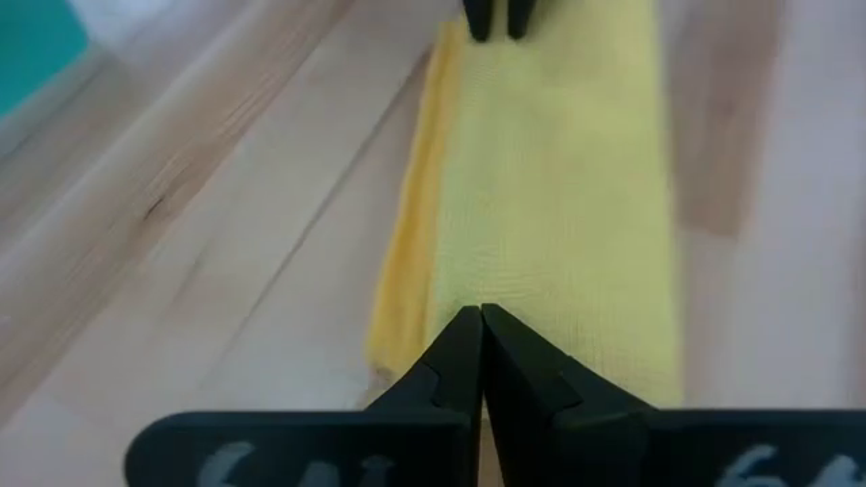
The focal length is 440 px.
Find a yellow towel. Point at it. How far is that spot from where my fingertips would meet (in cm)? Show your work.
Where the fingertips would meet: at (477, 325), depth ≈ 11.0 cm
Yellow towel: at (539, 217), depth ≈ 13.6 cm
Forward = object depth − fingertip depth = 13.6 − 11.0 = 2.6 cm
Right of the fingertips ≈ 2.2 cm
Down from the fingertips ≈ -2.9 cm
Distance = √(forward² + right² + down²) = √(2.6² + 2.2² + (-2.9)²) = 4.5 cm
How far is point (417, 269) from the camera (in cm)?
13.9
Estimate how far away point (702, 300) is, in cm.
13.8
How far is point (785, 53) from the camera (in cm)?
18.5
